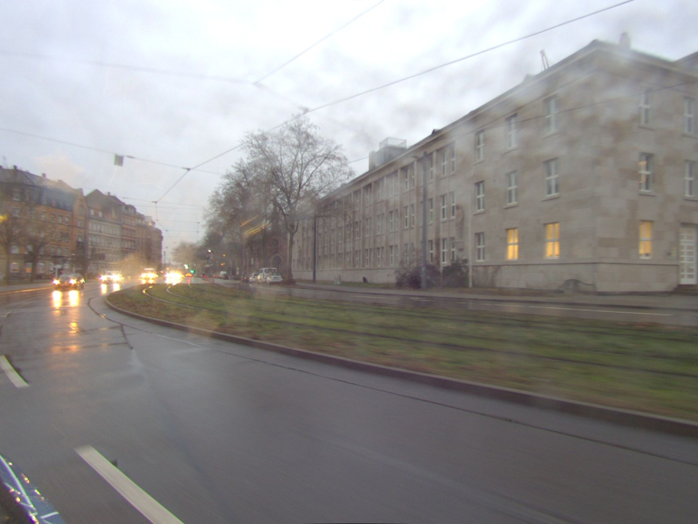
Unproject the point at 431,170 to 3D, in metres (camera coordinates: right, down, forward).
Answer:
(7.21, -7.70, 37.53)

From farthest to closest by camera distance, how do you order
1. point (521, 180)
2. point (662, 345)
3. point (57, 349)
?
point (521, 180) > point (57, 349) > point (662, 345)

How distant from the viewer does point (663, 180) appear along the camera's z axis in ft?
76.0

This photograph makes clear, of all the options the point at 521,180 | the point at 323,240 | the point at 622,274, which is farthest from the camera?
the point at 323,240

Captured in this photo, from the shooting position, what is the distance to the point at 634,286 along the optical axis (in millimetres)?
22041

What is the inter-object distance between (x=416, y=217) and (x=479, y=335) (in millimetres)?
30226

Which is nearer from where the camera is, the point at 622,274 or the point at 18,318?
the point at 18,318

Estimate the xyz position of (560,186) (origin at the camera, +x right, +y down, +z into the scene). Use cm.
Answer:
(1162, -400, 2356)

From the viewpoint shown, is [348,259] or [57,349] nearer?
[57,349]

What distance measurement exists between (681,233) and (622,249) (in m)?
4.64

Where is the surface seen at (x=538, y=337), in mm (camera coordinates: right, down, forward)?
(3999, 1536, 9053)

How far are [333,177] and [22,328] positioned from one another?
37.7 meters

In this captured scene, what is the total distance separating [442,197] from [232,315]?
85.1ft

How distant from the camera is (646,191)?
22.5 metres

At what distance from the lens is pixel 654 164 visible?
22.9 m

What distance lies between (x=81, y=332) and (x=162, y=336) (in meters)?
2.17

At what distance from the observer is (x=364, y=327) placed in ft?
36.0

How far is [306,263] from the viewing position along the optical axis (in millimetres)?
76127

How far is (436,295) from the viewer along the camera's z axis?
2399cm

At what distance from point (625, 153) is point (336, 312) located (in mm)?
17937

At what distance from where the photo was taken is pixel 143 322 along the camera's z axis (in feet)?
42.7

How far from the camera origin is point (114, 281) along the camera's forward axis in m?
57.4

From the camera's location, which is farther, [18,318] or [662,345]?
[18,318]
